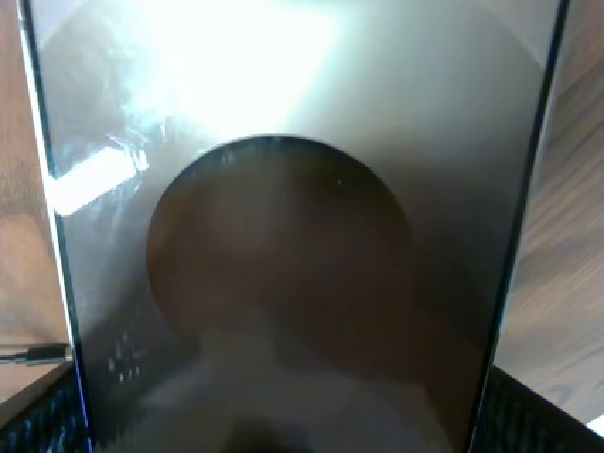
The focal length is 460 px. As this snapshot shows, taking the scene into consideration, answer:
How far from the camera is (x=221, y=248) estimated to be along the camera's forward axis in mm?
75

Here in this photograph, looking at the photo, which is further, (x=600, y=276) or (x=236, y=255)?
(x=600, y=276)

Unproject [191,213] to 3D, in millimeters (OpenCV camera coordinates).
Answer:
(-18, -2, 73)

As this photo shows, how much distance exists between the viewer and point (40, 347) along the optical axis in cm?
29.8

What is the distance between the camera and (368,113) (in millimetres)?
72

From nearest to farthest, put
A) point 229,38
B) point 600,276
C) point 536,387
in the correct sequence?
point 229,38, point 600,276, point 536,387

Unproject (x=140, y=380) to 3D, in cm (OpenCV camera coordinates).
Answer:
(-2.9, 2.7, 8.0)

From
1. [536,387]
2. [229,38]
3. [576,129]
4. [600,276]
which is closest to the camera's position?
[229,38]

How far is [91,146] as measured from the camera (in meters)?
0.070

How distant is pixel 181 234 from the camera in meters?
0.074

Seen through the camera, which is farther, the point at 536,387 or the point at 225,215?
the point at 536,387

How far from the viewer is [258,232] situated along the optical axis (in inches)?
2.94

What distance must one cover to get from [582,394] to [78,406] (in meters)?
0.505

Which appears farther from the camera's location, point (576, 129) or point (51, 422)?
point (576, 129)

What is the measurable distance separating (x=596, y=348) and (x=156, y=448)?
42.1 cm

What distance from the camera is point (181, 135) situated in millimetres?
70

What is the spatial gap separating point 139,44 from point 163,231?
0.093ft

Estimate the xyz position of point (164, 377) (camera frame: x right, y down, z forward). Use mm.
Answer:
(-24, 27, 80)

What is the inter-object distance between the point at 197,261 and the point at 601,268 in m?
0.327

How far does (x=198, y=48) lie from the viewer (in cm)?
6.7

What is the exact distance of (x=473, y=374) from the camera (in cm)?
8.6

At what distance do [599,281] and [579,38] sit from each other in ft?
0.644

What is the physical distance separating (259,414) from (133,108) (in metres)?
0.057
